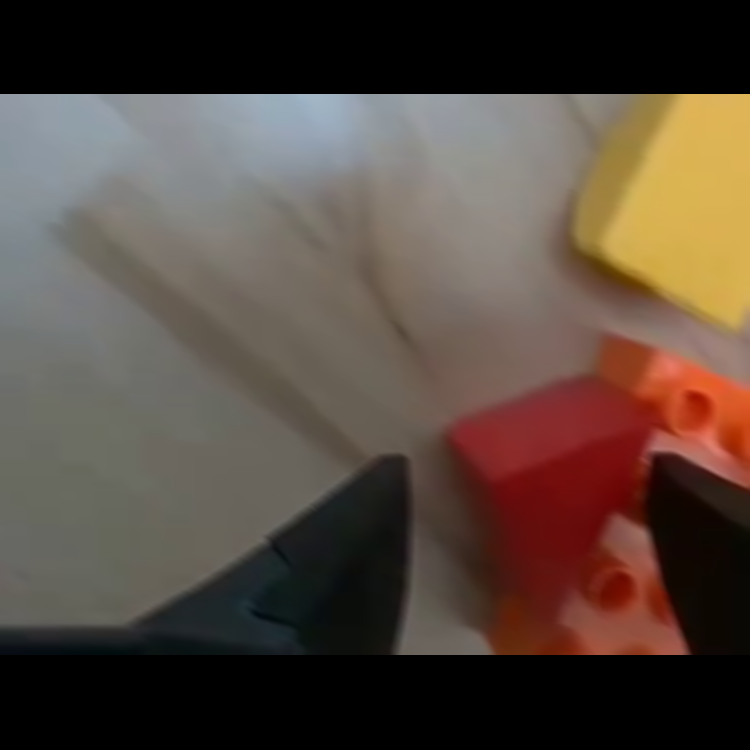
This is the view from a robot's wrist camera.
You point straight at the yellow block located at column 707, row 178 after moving twenty-five millimetres right and forty-six millimetres up.
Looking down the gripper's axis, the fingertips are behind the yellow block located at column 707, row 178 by fifteen millimetres.
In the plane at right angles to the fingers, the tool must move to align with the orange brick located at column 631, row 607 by fifteen millimetres right and twenty millimetres down.
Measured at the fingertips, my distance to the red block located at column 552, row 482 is six millimetres.
